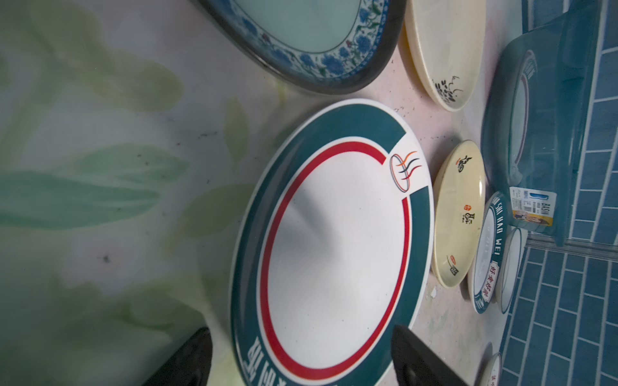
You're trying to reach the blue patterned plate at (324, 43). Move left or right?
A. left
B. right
B. right
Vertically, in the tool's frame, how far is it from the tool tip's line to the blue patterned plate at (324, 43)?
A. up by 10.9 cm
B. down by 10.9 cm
A. up by 10.9 cm
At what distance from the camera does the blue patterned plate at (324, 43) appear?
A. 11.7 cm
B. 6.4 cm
A. 11.7 cm
